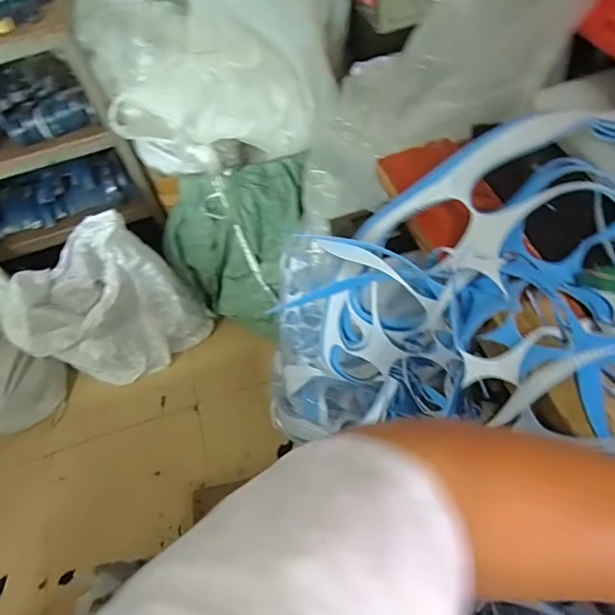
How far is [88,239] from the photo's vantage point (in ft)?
4.548

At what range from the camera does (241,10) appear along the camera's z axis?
1.134m

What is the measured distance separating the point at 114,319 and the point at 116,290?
8.93 inches

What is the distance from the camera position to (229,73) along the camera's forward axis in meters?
1.114

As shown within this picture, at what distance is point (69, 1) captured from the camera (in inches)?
48.34

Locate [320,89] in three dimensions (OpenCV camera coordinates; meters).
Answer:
(0.033, -0.543, 1.155)

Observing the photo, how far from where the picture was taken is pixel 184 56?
115.4 centimetres

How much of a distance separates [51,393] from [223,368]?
1.914ft

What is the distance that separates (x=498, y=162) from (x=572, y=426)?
306mm

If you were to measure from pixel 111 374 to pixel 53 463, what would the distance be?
323 mm

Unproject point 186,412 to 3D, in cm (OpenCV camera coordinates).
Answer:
(-41.9, 36.4, 166.0)

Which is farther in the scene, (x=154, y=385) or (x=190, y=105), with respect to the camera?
(x=154, y=385)

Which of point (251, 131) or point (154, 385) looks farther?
point (154, 385)

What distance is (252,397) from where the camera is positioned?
1660mm

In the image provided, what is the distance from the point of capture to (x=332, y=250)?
582 millimetres

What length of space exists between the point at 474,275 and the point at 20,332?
4.457 feet

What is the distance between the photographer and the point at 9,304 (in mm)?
1384

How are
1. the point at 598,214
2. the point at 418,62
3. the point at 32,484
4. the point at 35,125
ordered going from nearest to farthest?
the point at 598,214 → the point at 418,62 → the point at 35,125 → the point at 32,484

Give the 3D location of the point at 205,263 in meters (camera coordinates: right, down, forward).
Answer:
(-0.327, -0.144, 1.511)

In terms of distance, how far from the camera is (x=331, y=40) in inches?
52.04

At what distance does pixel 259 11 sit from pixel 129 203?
77.4cm

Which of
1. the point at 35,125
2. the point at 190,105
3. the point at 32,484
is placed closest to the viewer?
the point at 190,105
